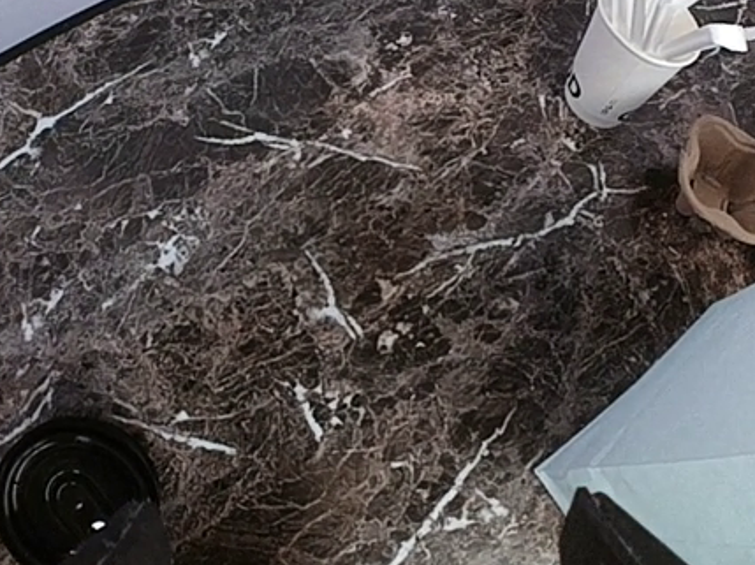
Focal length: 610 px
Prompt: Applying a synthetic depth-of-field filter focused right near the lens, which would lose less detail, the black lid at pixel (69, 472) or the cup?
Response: the black lid

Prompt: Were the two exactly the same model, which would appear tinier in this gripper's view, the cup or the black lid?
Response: the cup

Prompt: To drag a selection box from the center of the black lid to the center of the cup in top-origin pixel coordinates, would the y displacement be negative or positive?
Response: negative

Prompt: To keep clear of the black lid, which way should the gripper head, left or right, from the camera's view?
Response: right

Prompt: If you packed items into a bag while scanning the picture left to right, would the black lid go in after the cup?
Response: no

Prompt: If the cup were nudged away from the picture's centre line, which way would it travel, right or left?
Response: right

